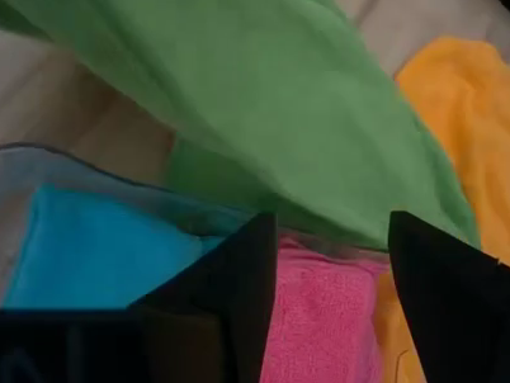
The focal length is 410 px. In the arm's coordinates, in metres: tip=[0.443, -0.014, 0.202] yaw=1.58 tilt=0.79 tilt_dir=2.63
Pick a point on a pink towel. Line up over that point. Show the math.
Pink towel: pixel (321, 351)
Where the gripper would land: (186, 271)
Error right in the image ~ 0.067 m
Error up in the image ~ -0.047 m
Image right, in the arm's axes = (cos(yaw), sin(yaw)) = (cos(1.58), sin(1.58)) = (-0.009, 1.000)
Image up, in the arm's axes = (-sin(yaw), cos(yaw)) = (-1.000, -0.009)
Move = error right * image right + error up * image up = 0.067 * (-0.009, 1.000) + (-0.047) * (-1.000, -0.009) = (0.046, 0.067) m
Target = tip + move = (0.443, -0.014) + (0.046, 0.067) = (0.489, 0.053) m
Length of the move = sqrt(0.046**2 + 0.067**2) = 0.081 m
Lined up before moving (within 0.02 m)? 0.081 >= 0.02, so no
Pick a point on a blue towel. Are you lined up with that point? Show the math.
Blue towel: pixel (104, 251)
Where the gripper would land: (186, 271)
Error right in the image ~ -0.054 m
Error up in the image ~ 0.006 m
Image right, in the arm's axes = (cos(yaw), sin(yaw)) = (cos(1.58), sin(1.58)) = (-0.009, 1.000)
Image up, in the arm's axes = (-sin(yaw), cos(yaw)) = (-1.000, -0.009)
Move = error right * image right + error up * image up = -0.054 * (-0.009, 1.000) + 0.006 * (-1.000, -0.009) = (-0.006, -0.054) m
Target = tip + move = (0.443, -0.014) + (-0.006, -0.054) = (0.437, -0.068) m
Length of the move = sqrt((-0.006)**2 + (-0.054)**2) = 0.054 m
Lined up (within 0.02 m)? 0.054 >= 0.02, so no
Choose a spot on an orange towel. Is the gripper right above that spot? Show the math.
Orange towel: pixel (505, 124)
Where the gripper would land: (186, 271)
Error right in the image ~ 0.324 m
Error up in the image ~ 0.159 m
Image right, in the arm's axes = (cos(yaw), sin(yaw)) = (cos(1.58), sin(1.58)) = (-0.009, 1.000)
Image up, in the arm's axes = (-sin(yaw), cos(yaw)) = (-1.000, -0.009)
Move = error right * image right + error up * image up = 0.324 * (-0.009, 1.000) + 0.159 * (-1.000, -0.009) = (-0.162, 0.323) m
Target = tip + move = (0.443, -0.014) + (-0.162, 0.323) = (0.281, 0.309) m
Length of the move = sqrt((-0.162)**2 + 0.323**2) = 0.361 m
Lined up (within 0.02 m)? 0.361 >= 0.02, so no
